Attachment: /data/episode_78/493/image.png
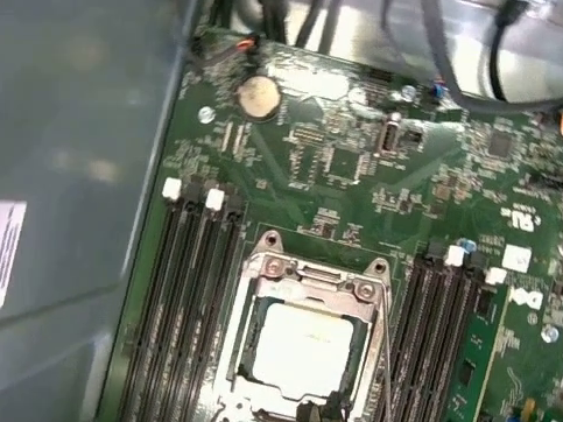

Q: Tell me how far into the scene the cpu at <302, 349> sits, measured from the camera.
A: approx. 22.0 centimetres
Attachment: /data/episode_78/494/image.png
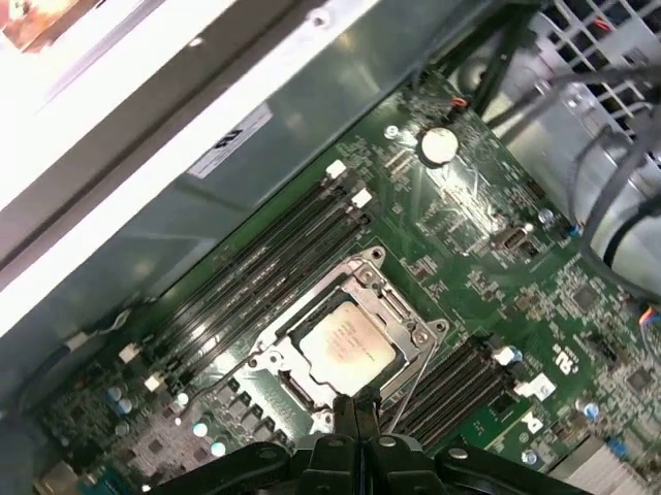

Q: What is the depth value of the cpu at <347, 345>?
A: approx. 22.8 centimetres
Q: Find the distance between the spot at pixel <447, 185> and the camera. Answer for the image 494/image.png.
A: approx. 23.5 centimetres
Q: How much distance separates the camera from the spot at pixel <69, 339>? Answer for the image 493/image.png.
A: approx. 18.1 centimetres
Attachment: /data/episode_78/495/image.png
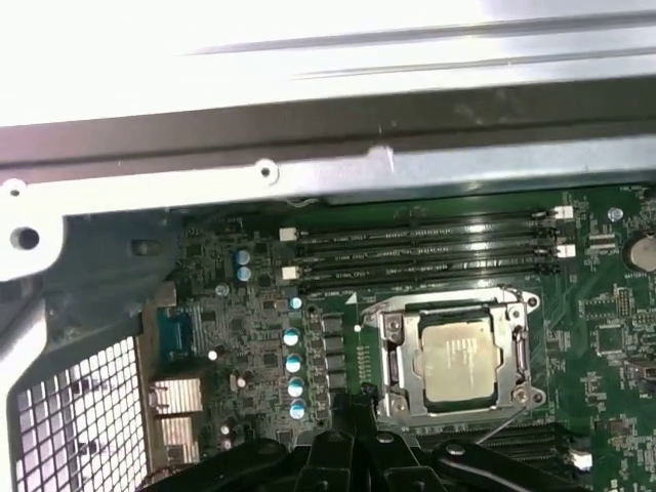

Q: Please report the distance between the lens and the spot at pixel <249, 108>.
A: approx. 7.9 centimetres
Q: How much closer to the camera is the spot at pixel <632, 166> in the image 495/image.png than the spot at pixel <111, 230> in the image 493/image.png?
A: 11.5 centimetres
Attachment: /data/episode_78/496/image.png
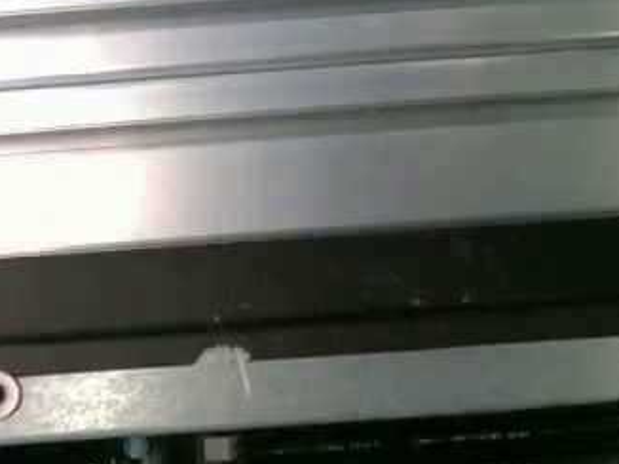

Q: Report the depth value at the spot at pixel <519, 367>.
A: approx. 7.3 centimetres
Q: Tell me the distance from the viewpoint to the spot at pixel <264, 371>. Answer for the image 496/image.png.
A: approx. 7.5 centimetres
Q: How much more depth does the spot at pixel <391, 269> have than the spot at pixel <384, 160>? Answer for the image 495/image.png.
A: approx. 15.0 centimetres
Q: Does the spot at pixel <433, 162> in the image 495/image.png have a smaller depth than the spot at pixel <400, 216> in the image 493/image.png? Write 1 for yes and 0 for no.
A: 1
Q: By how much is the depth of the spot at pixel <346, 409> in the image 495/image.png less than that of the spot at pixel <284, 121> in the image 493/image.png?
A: 10.2 centimetres
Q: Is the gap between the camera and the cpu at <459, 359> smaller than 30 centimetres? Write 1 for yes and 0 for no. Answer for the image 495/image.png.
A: 1
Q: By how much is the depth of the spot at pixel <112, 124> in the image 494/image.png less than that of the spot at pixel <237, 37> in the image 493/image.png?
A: 15.5 centimetres
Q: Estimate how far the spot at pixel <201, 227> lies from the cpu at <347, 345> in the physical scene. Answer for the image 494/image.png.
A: approx. 10.2 centimetres
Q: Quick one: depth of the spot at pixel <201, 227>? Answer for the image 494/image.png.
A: approx. 18.2 centimetres
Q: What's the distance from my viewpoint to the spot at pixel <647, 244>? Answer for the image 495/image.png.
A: approx. 22.8 centimetres
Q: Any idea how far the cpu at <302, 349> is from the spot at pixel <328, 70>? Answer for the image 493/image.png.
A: approx. 13.8 centimetres
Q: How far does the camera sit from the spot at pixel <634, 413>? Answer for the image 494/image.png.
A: approx. 24.0 centimetres
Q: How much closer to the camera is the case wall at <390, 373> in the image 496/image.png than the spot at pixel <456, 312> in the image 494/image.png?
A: 16.3 centimetres
